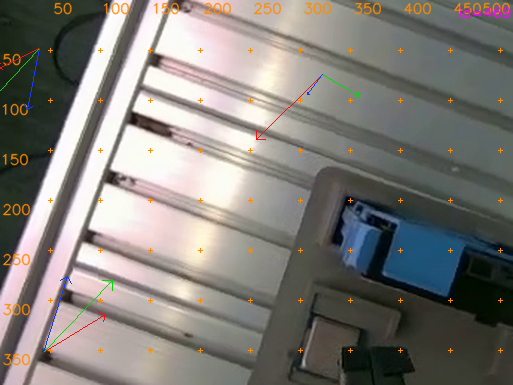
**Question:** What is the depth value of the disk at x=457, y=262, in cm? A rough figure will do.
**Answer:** From the viewpoint of this photo, the disk at x=457, y=262 is 21cm away.

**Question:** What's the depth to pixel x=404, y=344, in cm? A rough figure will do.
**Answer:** Pixel x=404, y=344 sits 37cm from the camera.

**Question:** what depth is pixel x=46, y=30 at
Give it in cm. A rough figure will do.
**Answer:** In this image, the depth of pixel x=46, y=30 is roughly 125cm.

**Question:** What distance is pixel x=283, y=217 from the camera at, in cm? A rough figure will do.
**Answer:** The camera's distance to pixel x=283, y=217 comes out to 38cm.

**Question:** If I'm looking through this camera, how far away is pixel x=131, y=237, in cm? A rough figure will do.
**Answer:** In camera coordinates, pixel x=131, y=237 has a depth of 39cm.

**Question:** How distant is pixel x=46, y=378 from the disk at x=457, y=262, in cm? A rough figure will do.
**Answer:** Between the disk at x=457, y=262 and pixel x=46, y=378, the distance is 29cm.

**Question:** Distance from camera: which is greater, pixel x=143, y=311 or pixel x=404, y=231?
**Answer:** When pixel x=143, y=311 and pixel x=404, y=231 are compared by camera distance, the farther is pixel x=143, y=311.

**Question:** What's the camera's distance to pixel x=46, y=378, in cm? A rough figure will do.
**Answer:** Pixel x=46, y=378 lies at roughly 40cm from the camera.

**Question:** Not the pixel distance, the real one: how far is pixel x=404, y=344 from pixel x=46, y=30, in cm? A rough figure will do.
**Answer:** Straight-line distance, pixel x=404, y=344 to pixel x=46, y=30: 111cm.

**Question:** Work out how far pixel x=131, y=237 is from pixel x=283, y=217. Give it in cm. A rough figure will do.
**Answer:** The segment joining pixel x=131, y=237 and pixel x=283, y=217 has a length of 10cm.

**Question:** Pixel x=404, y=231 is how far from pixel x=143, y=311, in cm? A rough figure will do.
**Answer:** Between pixel x=143, y=311 and pixel x=404, y=231, the distance is 22cm.

